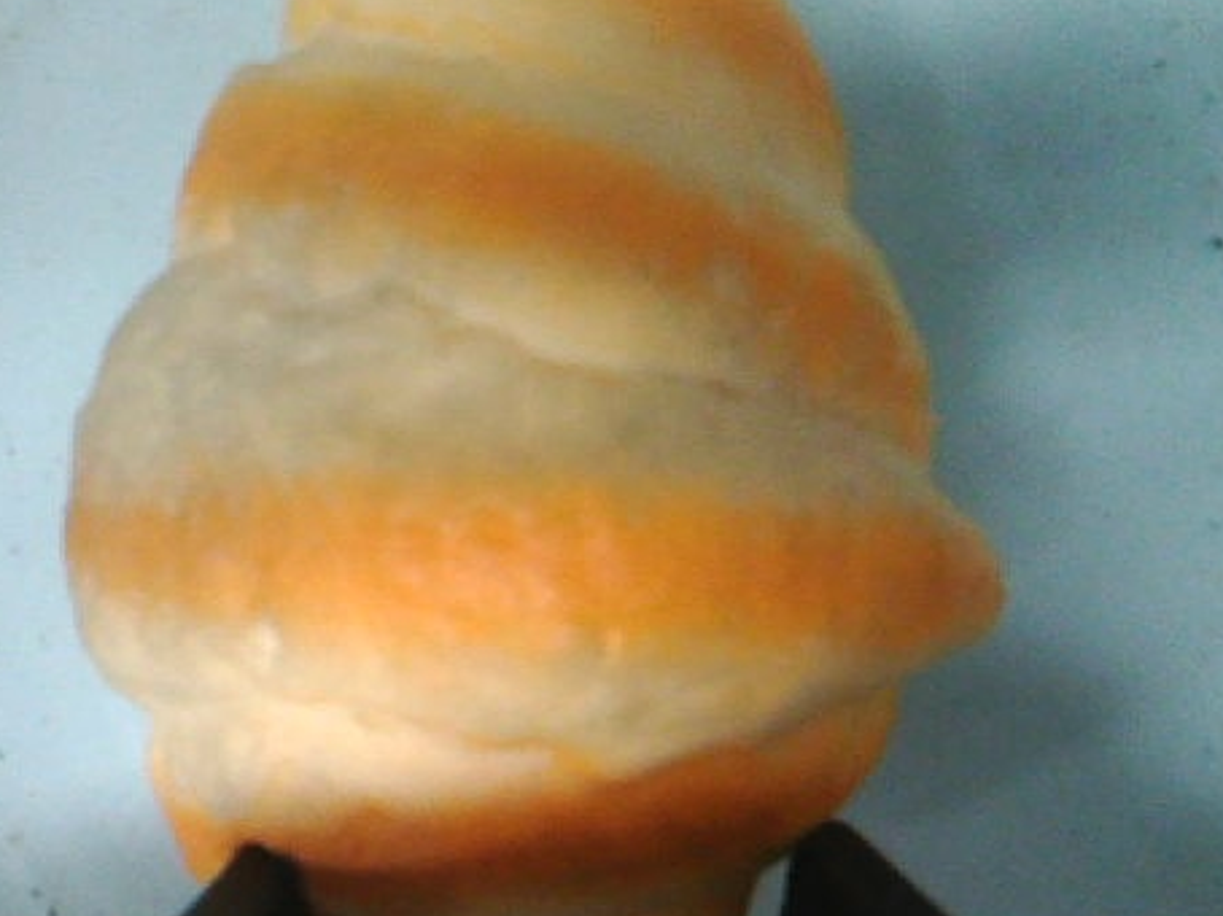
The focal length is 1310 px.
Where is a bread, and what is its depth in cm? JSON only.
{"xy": [521, 556], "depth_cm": 9.0}
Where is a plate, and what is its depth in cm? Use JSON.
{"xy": [1130, 165], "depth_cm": 14.4}
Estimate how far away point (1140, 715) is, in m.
0.14
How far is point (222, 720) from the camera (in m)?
0.10
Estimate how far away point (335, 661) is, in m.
0.09
